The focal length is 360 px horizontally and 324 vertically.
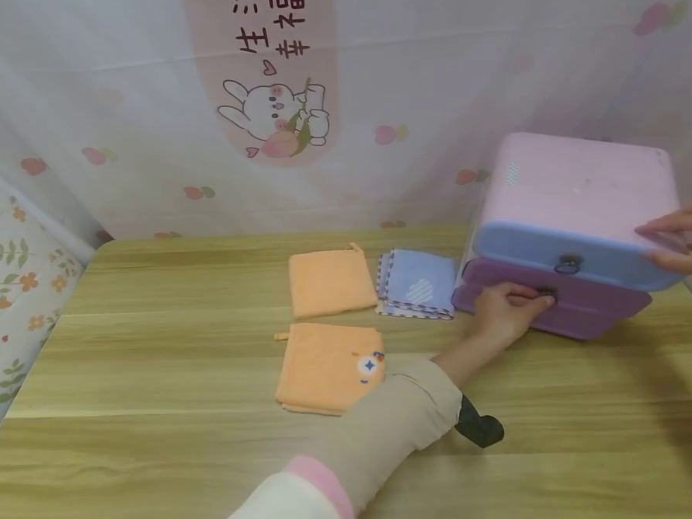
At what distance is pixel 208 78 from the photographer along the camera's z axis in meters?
0.442

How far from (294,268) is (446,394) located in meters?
0.342

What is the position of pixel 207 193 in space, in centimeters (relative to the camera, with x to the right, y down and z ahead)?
(-22.8, -12.0, 58.9)

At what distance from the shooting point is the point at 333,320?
55.8 centimetres

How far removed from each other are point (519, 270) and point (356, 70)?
340mm

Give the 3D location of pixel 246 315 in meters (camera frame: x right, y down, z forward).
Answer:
(-0.161, 0.100, 0.581)

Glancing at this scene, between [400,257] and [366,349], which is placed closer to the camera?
[366,349]

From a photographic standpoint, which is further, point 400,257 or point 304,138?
point 400,257

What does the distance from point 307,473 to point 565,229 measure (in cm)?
35.9

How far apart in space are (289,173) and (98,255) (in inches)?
16.03

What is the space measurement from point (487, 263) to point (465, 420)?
8.02 inches

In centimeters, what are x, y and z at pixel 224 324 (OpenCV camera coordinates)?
(-19.3, 11.3, 57.1)

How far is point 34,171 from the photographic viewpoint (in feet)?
1.834

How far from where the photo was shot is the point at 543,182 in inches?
17.39

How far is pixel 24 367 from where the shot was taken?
517 mm

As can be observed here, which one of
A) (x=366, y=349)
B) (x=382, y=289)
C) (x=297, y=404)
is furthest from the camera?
(x=382, y=289)

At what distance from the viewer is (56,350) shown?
0.532 m

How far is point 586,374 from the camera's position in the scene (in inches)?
20.31

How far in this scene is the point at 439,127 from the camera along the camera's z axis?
0.536 meters

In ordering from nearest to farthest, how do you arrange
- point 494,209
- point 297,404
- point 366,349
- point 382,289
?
point 494,209 < point 297,404 < point 366,349 < point 382,289

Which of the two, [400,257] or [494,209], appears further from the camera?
[400,257]

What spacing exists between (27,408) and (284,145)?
0.533m

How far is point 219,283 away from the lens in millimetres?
614
